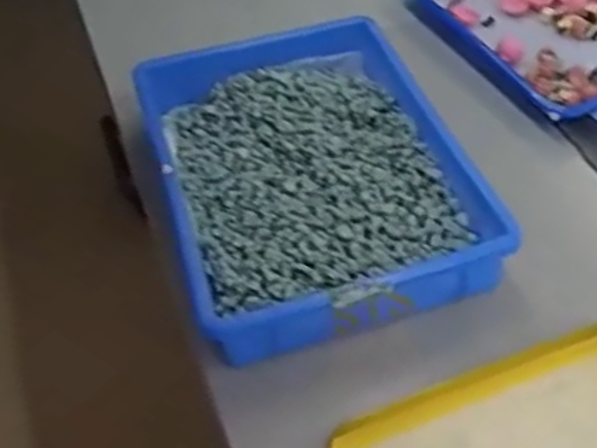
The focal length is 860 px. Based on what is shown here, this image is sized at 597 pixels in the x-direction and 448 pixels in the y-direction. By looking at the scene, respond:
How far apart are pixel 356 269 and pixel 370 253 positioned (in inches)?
0.82

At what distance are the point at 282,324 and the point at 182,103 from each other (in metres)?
0.358

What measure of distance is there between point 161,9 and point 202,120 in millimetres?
507

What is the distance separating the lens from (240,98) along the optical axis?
88.5 centimetres

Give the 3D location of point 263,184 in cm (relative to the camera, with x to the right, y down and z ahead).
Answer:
(-3.1, -3.6, 79.6)

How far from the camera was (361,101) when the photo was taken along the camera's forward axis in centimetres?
85.8

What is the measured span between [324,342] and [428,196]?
16.4 centimetres

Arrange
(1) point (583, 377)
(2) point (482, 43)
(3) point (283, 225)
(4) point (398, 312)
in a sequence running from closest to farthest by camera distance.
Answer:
(1) point (583, 377) < (4) point (398, 312) < (3) point (283, 225) < (2) point (482, 43)

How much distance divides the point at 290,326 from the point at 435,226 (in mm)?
160

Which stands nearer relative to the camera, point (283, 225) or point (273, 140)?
point (283, 225)

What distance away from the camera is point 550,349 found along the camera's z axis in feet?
2.047

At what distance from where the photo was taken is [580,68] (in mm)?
859

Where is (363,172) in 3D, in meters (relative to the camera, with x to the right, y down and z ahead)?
(0.058, -0.046, 0.774)

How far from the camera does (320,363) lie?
651mm

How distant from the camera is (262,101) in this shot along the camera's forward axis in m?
0.877

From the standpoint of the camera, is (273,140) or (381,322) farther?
(273,140)

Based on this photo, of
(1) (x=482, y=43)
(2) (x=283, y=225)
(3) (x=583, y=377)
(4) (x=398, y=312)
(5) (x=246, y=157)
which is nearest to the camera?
(3) (x=583, y=377)

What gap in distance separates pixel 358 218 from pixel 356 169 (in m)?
0.068

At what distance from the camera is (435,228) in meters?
0.709

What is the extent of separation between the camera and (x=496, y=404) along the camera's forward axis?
1.961 feet

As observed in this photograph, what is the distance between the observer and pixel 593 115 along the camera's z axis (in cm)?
81.7

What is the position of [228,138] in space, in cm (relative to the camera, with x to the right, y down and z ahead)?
(-6.8, -8.4, 86.4)

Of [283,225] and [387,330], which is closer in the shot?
[387,330]
